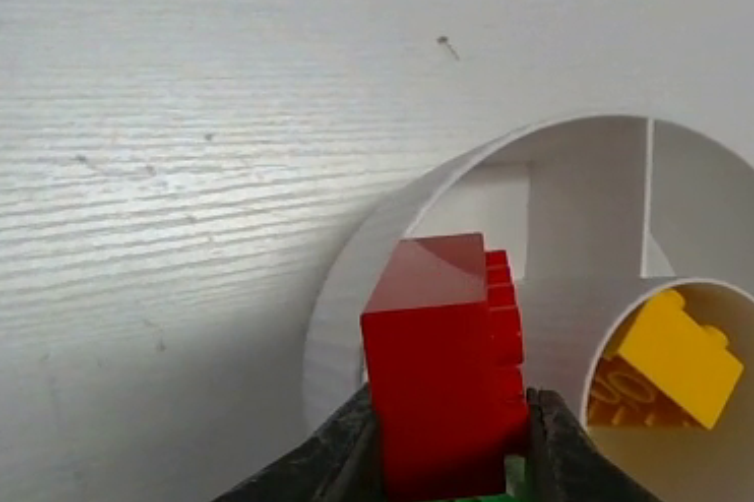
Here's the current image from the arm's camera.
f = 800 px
> If the yellow brick @ (679, 354) is to end up where the red lego @ (440, 320) is now, must it go left or right in the camera view?
left
> Suppose the yellow brick @ (679, 354) is dragged straight away from the red lego @ (440, 320). Which way does it move in the camera's view, right or left?
right
